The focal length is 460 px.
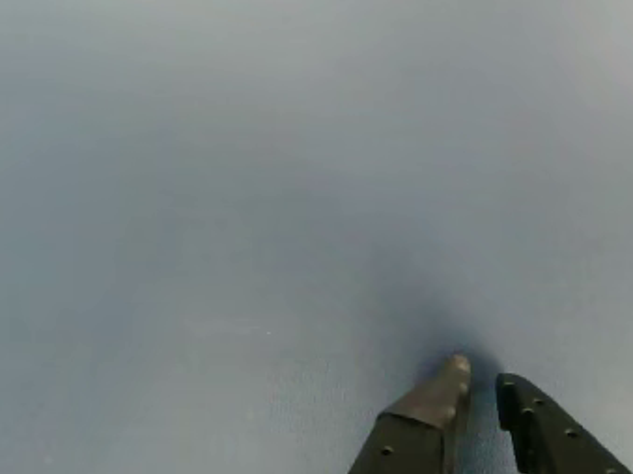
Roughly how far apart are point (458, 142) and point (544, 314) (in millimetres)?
51

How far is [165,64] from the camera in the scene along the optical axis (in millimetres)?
138

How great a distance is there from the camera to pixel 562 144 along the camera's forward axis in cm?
11.4

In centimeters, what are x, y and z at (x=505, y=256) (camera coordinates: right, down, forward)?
(5.0, 0.6, 11.6)

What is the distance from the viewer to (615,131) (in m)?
0.111

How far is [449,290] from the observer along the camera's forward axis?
11.9cm

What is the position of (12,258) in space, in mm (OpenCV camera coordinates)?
(-81, 5, 144)

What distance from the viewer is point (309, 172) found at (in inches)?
5.03

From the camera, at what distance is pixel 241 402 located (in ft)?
0.424

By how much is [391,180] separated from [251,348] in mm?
58

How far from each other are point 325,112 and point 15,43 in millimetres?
94

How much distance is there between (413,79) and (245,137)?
5.0cm

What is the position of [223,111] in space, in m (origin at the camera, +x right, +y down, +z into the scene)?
(-0.026, -0.036, 0.134)

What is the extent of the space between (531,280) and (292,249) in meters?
0.064

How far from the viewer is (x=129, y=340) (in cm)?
13.5

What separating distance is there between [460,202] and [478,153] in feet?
0.048

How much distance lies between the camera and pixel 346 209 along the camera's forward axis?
0.125 meters

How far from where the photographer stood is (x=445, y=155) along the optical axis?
0.120 m
